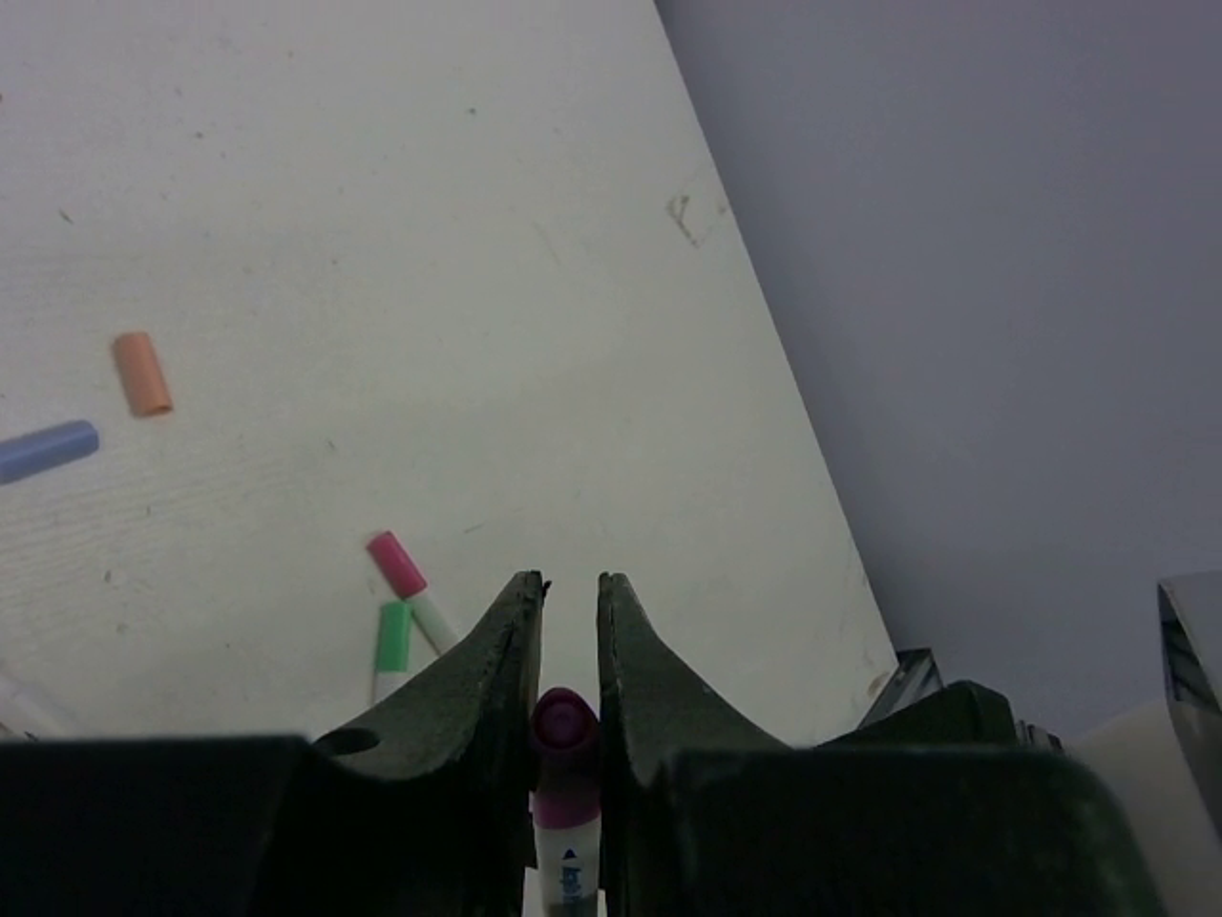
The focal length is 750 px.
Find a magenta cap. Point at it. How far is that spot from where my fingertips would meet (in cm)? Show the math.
Where the fingertips would meet: pixel (581, 587), depth ≈ 14.8 cm
Magenta cap: pixel (392, 558), depth ≈ 33.5 cm
Forward = object depth − fingertip depth = 33.5 − 14.8 = 18.7 cm
Right of the fingertips ≈ -9.6 cm
Down from the fingertips ≈ 1.8 cm
Distance = √(forward² + right² + down²) = √(18.7² + (-9.6)² + 1.8²) = 21.1 cm
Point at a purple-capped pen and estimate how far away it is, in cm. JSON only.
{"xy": [566, 807], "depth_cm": 12.3}
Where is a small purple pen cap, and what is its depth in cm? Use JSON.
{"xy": [562, 721], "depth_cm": 12.2}
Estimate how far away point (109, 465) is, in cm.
26.9
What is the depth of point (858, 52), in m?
0.63
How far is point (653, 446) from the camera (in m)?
0.51
